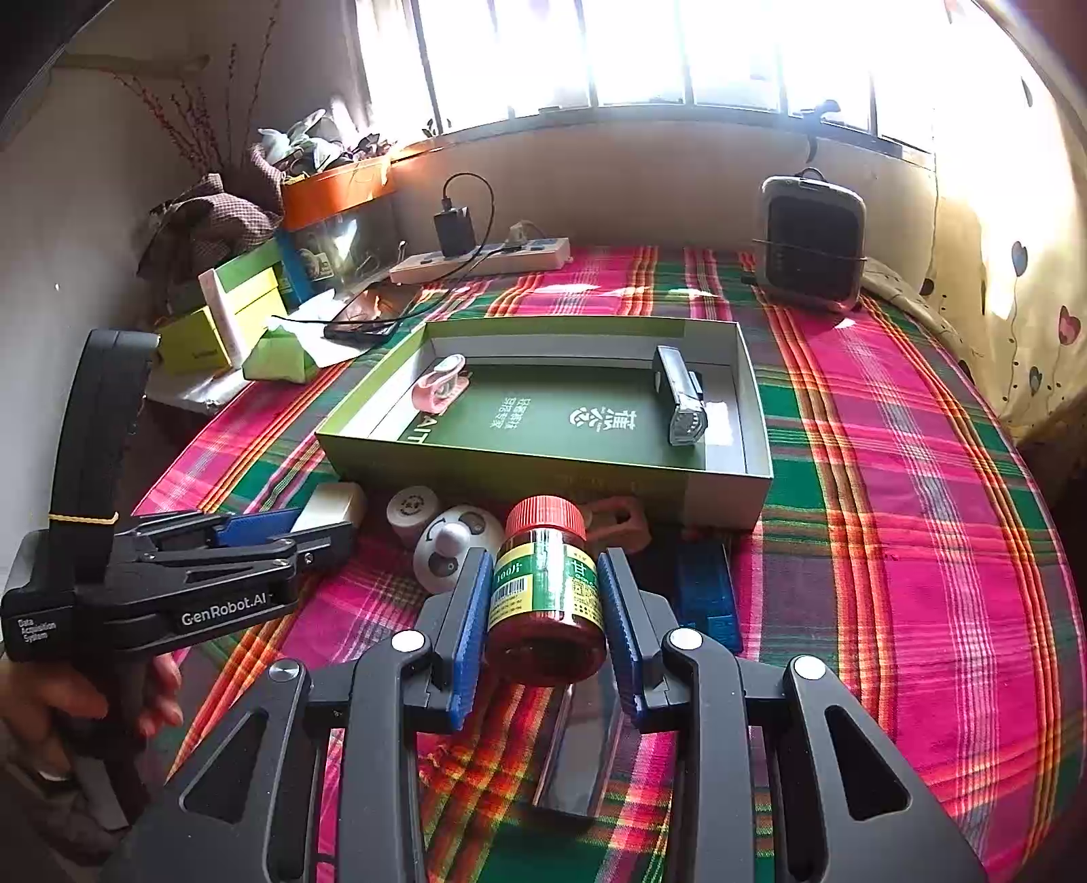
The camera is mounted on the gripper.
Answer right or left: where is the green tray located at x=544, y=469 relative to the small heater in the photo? left
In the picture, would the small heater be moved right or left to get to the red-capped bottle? left
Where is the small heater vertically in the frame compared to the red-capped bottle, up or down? up
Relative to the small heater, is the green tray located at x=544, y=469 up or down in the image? down
